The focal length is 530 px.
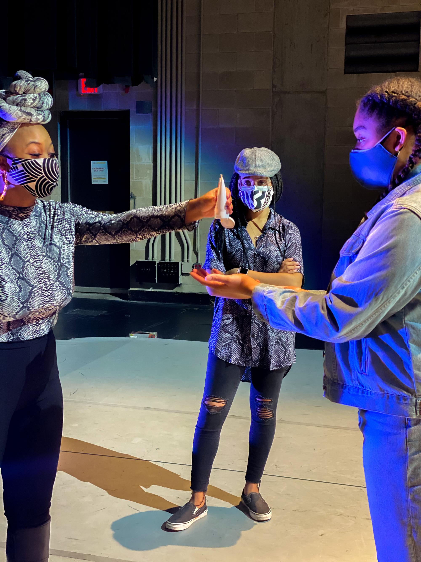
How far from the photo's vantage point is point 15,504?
1.51 meters

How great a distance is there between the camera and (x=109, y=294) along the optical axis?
7984 millimetres

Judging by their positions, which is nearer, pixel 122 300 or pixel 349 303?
pixel 349 303

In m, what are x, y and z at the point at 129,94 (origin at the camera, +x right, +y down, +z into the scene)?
(-1.13, -2.61, 7.46)

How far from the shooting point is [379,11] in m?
6.60

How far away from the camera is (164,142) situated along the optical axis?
7383 mm

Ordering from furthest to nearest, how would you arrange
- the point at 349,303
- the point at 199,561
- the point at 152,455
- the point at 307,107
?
the point at 307,107 > the point at 152,455 > the point at 199,561 > the point at 349,303

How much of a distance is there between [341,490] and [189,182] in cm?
555

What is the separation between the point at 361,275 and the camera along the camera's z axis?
1.13 m

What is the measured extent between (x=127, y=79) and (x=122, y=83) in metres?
0.10

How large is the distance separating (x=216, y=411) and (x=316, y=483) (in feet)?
2.34

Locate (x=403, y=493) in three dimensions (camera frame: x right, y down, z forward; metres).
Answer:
(0.43, 0.47, 1.18)

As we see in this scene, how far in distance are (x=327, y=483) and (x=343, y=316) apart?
164 centimetres

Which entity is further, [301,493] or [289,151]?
[289,151]

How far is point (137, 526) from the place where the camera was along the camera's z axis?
218cm

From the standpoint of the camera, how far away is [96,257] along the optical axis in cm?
799

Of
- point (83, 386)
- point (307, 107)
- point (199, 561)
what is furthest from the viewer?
point (307, 107)

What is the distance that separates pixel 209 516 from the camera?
2268 mm

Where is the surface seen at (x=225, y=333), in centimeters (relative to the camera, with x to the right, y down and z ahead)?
(6, 21, 220)

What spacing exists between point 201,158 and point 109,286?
235 cm

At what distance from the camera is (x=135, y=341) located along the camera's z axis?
197 inches

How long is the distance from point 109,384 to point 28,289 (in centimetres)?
244

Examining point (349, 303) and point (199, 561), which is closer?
point (349, 303)
